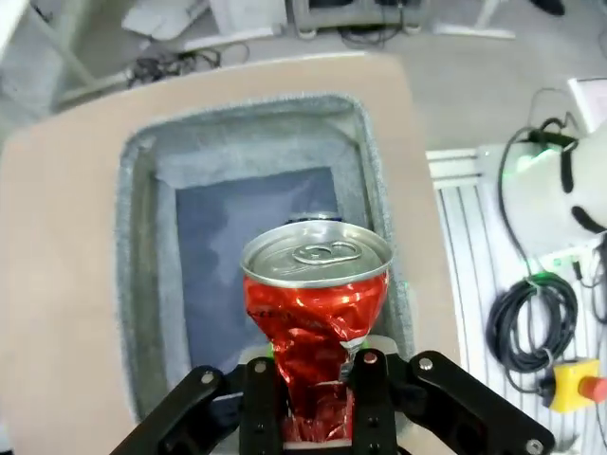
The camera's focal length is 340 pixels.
> Tell me the distance from the viewpoint to the point at (516, 119). I need it in cm. Digits only.
122.1
> What is the Euclidean distance between the crumpled red can at (313, 313) and the point at (515, 43)? I need it in cm. Digits only.
188.1
> How far away does the crumpled red can at (313, 313) sit from the point where this was shot? I need it in cm. Digits only.
10.6
> Okay, the point at (133, 285) versus the point at (280, 206): which one's closer to the camera?
point at (133, 285)
> Please report the distance between the lens and the point at (454, 330). I need it in cm. Digits only.
31.1
> What's farther from the viewpoint: the point at (433, 29) or the point at (580, 297)?
point at (433, 29)
